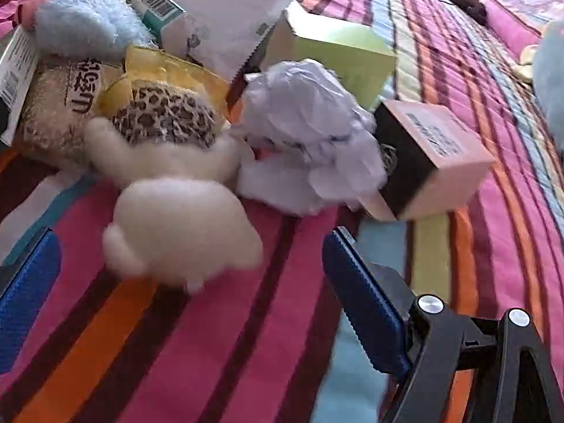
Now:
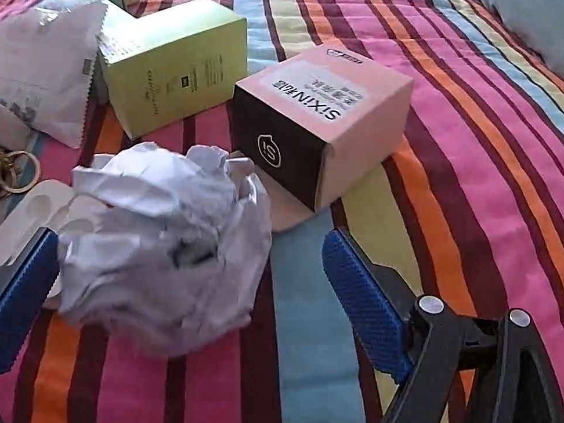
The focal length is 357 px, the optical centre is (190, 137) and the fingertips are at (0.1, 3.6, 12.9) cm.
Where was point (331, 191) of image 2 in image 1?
[413, 211]
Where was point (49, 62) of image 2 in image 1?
[229, 10]
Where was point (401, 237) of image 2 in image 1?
[443, 268]
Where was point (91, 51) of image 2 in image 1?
[271, 20]
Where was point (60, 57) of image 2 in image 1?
[241, 11]
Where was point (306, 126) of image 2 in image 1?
[425, 150]
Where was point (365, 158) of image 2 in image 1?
[442, 201]
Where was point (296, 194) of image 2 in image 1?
[387, 202]
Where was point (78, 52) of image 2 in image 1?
[258, 14]
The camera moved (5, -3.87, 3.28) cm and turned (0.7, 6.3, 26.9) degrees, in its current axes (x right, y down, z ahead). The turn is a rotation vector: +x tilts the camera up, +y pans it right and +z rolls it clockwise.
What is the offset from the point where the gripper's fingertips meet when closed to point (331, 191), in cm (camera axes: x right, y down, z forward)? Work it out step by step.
Same point in image 1: (413, 211)
Lens distortion: too large to triangulate
Estimated depth ≈ 14.9 cm
Right of the camera ≈ 6.3 cm
Down from the camera ≈ 2.4 cm
From the fingertips = (right, down, depth) - fingertips = (6.3, 2.4, 14.9) - (0.1, 3.6, 12.9) = (6.2, -1.2, 2.0) cm
Between the fingers? no
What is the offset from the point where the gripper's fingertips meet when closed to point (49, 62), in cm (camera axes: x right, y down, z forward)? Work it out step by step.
Same point in image 1: (229, 10)
Lens distortion: too large to triangulate
Estimated depth ≈ 21.9 cm
Right of the camera ≈ -9.3 cm
Down from the camera ≈ -4.9 cm
From the fingertips = (right, down, depth) - fingertips = (-9.3, -4.9, 21.9) - (0.1, 3.6, 12.9) = (-9.4, -8.5, 9.0) cm
Between the fingers? no
